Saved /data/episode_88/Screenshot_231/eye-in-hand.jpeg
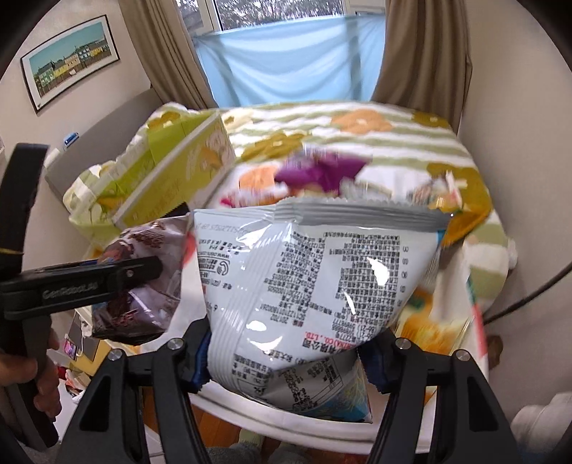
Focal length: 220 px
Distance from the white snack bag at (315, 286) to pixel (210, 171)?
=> 36.7 cm.
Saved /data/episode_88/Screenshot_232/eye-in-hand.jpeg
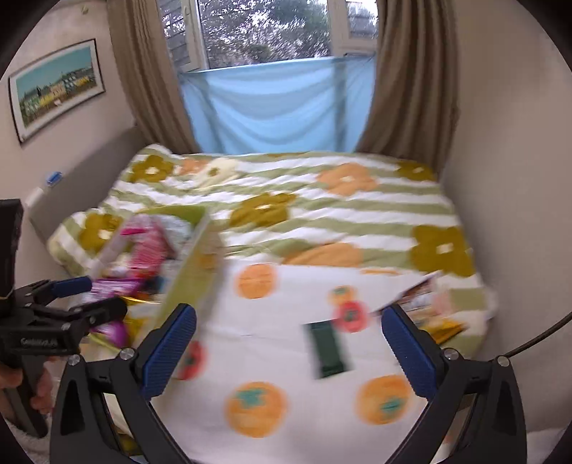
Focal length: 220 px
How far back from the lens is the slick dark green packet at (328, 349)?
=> 30.6 cm.
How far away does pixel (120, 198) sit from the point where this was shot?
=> 98.8 cm.
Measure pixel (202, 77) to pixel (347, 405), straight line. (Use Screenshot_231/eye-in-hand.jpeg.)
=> 182.9 cm.
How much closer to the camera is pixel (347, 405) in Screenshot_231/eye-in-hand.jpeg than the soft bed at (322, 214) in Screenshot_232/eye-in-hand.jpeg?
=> 75.8 cm.
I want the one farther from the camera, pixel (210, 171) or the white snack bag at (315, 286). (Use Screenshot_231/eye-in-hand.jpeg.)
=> Pixel (210, 171).
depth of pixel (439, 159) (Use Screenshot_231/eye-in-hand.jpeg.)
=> 64.2 cm.
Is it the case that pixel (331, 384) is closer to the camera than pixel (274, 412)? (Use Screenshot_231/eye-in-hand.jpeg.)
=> Yes.
